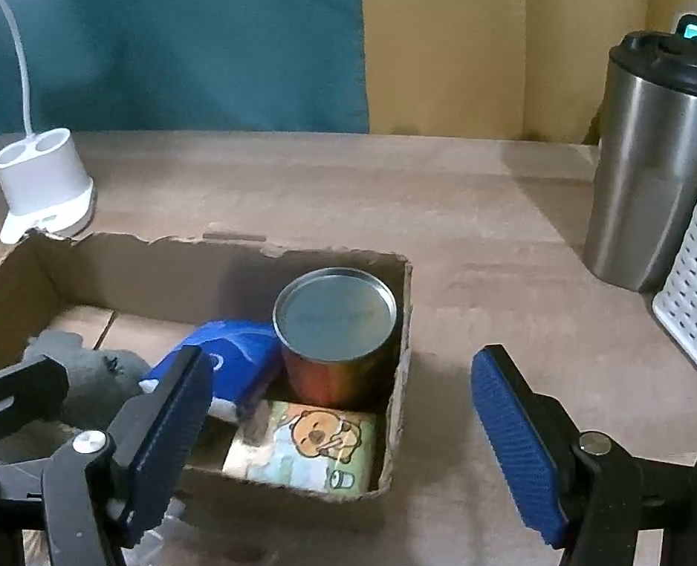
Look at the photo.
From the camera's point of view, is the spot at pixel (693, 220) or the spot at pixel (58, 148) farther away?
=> The spot at pixel (58, 148).
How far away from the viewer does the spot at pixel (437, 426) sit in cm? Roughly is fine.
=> ~23 centimeters.
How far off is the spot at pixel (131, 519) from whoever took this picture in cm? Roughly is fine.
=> ~7 centimeters.
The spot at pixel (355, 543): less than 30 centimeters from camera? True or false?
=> True.
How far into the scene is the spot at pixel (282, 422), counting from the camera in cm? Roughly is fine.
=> ~21 centimeters.
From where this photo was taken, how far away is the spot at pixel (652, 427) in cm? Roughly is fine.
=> ~21 centimeters.
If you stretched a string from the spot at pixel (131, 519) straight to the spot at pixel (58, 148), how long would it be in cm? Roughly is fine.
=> ~40 centimeters.
